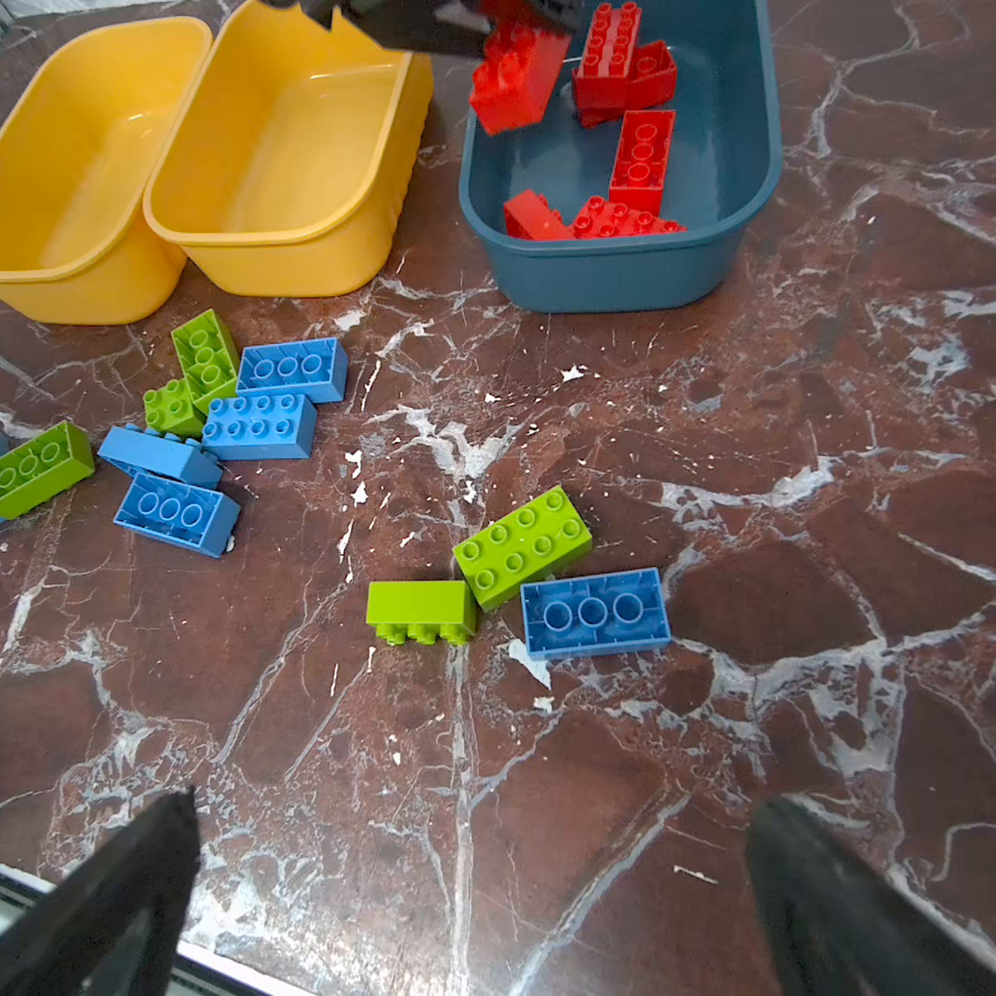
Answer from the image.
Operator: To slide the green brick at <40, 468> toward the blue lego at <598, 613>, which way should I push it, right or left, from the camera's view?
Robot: right
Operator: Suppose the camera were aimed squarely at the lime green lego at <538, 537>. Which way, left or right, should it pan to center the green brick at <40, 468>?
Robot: left
